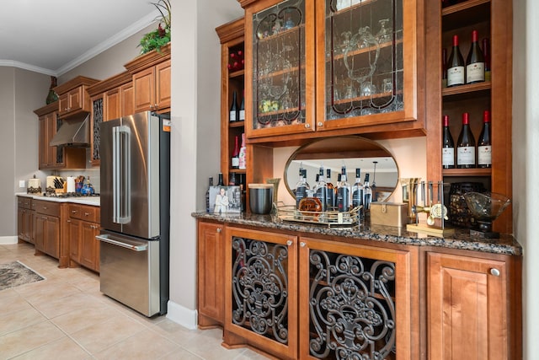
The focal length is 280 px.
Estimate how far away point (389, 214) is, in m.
1.68
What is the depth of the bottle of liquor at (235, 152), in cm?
259.6
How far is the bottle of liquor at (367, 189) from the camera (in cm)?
196.7
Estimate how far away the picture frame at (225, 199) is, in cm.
230.9
